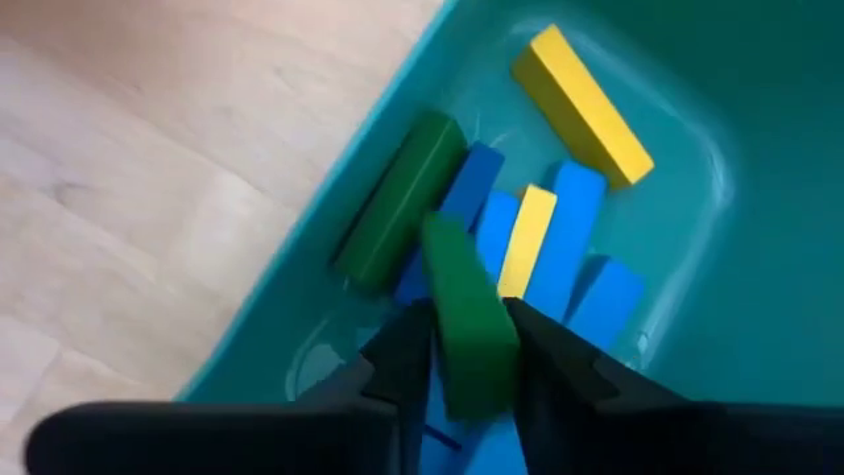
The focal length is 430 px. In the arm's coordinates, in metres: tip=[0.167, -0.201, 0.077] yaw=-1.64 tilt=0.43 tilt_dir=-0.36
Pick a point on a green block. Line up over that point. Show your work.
Green block: pixel (464, 310)
Spot straight below the gripper: (466, 312)
Gap right in the image ≈ -0.005 m
Gap up in the image ≈ 0.003 m
Image right, in the arm's axes = (cos(yaw), sin(yaw)) = (cos(-1.64), sin(-1.64)) = (-0.069, -0.998)
Image up, in the arm's axes = (-sin(yaw), cos(yaw)) = (0.998, -0.069)
Move = gap right × image right + gap up × image up = -0.005 × (-0.069, -0.998) + 0.003 × (0.998, -0.069) = (0.003, 0.005) m
Goal = tip + move = (0.167, -0.201) + (0.003, 0.005) = (0.170, -0.196) m
Distance to move = √(0.003² + 0.005²) = 0.006 m
Lined up before the move (within 0.02 m)? 0.006 < 0.02, so yes
